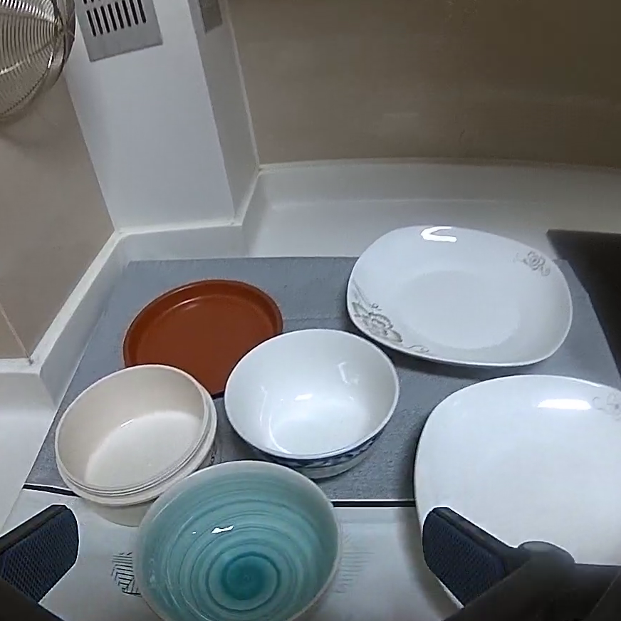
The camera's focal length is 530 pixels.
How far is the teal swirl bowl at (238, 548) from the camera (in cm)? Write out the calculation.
Real size ≈ 12.0 cm
Edge pixels: (134, 550), (340, 550)
Apparent size = 340 - 134 = 206 px
Depth = focal length * real size / apparent size = 530 * 12.0 / 206 = 30.9 cm
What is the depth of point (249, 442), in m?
0.334
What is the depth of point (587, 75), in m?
0.475
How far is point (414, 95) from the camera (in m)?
0.554
